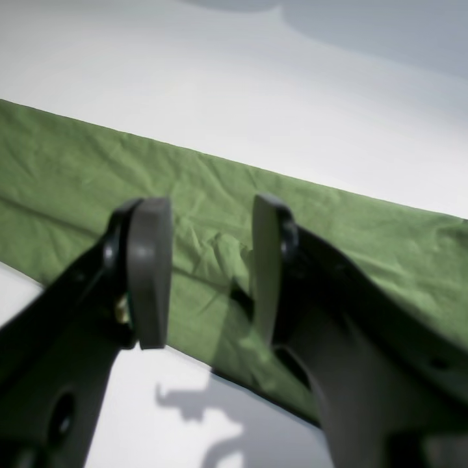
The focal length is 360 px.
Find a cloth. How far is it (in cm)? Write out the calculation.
Pixel: (14, 174)
Edges: (194, 358), (242, 164)
Size in pixels = √((242 − 194)² + (358 − 164)²) = 200 px
True size ≈ 18.8 cm
Distance from the camera = focal length × true size ÷ size in pixels = 360 × 18.8 ÷ 200 = 33.8 cm
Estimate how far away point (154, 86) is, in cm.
40.1
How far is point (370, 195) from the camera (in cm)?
34.2
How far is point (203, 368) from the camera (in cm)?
28.5
